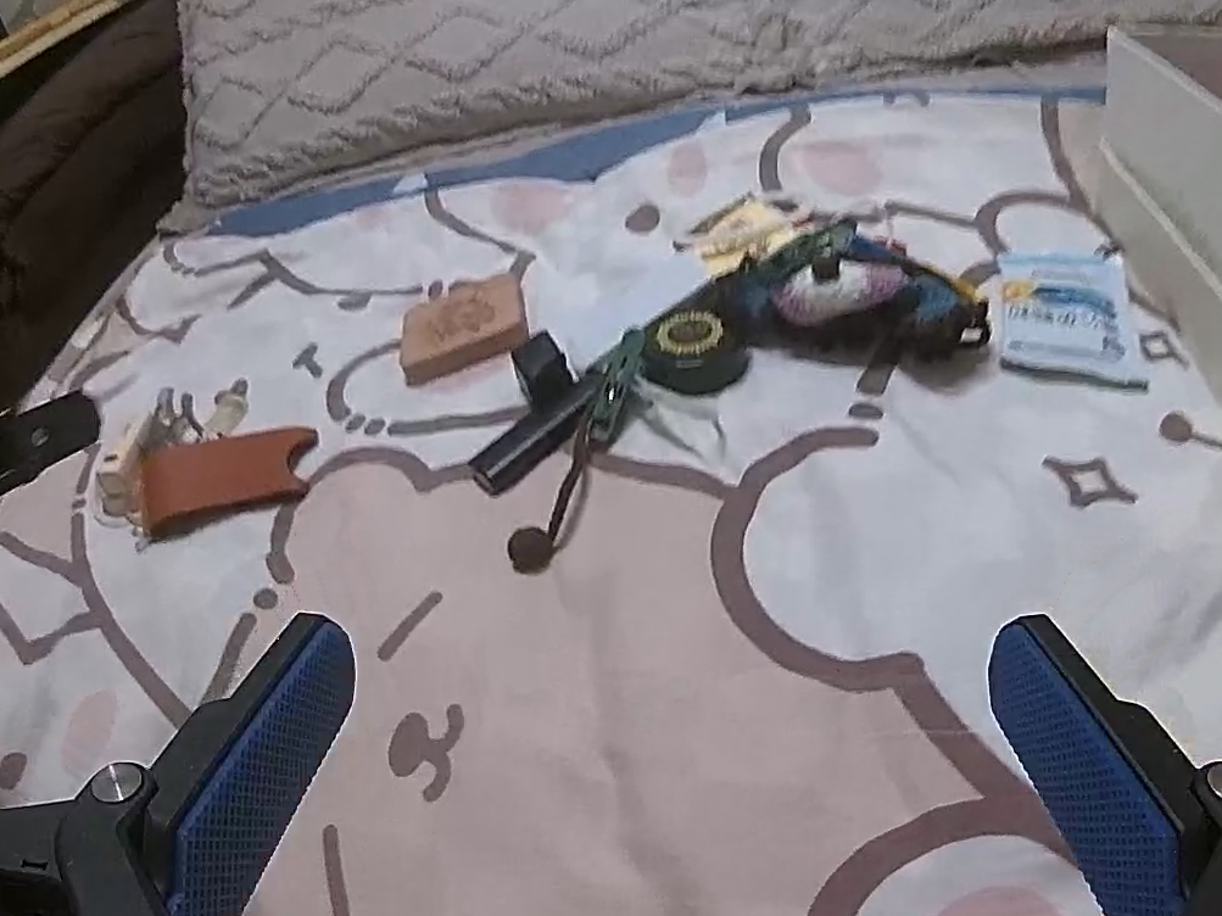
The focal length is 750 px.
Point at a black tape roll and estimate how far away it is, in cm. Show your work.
Pixel: (692, 355)
Edges: (643, 352), (748, 352)
Size in the image = 748 - 643 = 105 px
Physical size ≈ 4.7 cm
Distance = focal length × physical size / size in the image = 750 × 4.7 / 105 = 33.6 cm
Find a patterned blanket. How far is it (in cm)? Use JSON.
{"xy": [665, 838], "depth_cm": 19.4}
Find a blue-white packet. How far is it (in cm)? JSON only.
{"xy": [1065, 306], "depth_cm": 31.4}
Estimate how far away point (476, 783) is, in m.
0.22
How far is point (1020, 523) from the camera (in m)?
0.24
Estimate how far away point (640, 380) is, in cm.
33.6
